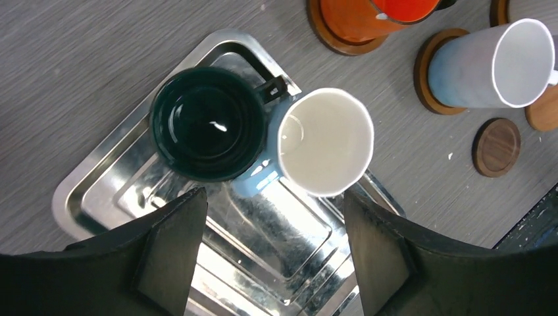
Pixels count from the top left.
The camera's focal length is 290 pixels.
measured depth of pixel <166, 91> (cm) ... 20.7
measured depth of pixel <66, 82> (cm) ... 25.4
measured depth of pixel <428, 204> (cm) ... 40.5
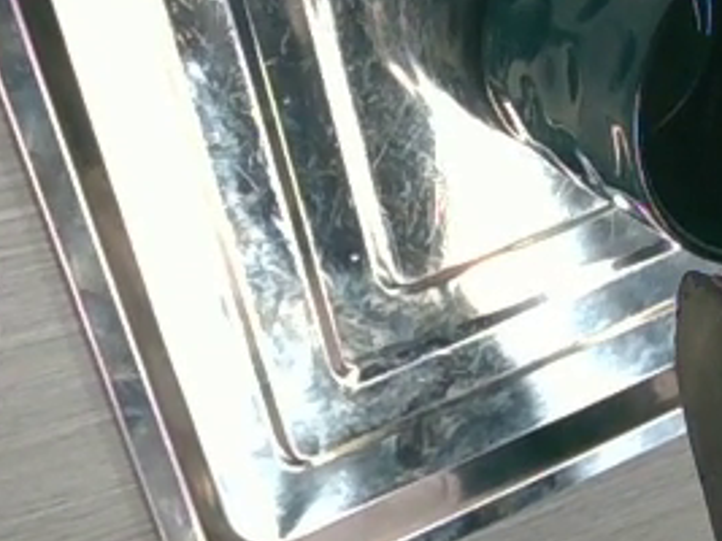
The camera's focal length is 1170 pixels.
measured depth of pixel <450, 342> (cm) ... 37.4
measured depth of pixel <704, 66> (cm) ... 35.1
measured depth of pixel <12, 477> (cm) ... 33.6
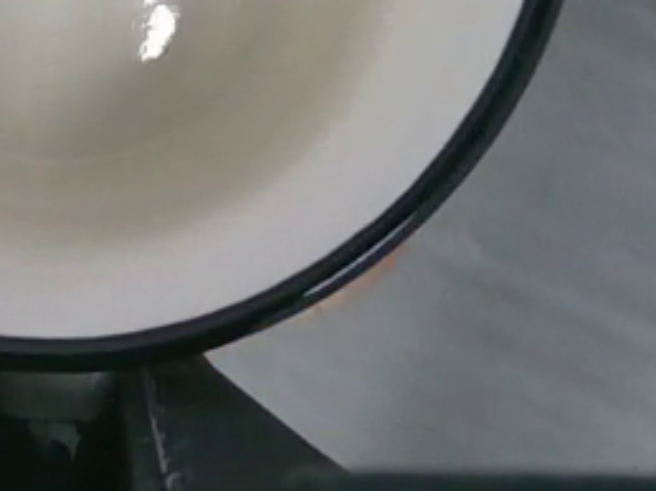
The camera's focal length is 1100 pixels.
measured depth of pixel <561, 302> (cm) ... 36.6
measured depth of pixel <419, 363> (cm) ... 36.0
measured depth of pixel <482, 269> (cm) ... 36.0
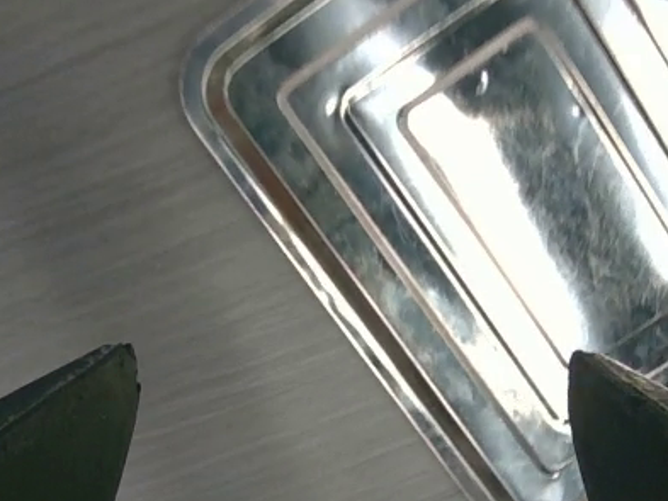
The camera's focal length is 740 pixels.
measured depth of pixel <434, 362> (cm) ... 40.4
measured depth of pixel <153, 393> (cm) ... 40.9
measured depth of pixel <481, 247> (cm) ... 39.2
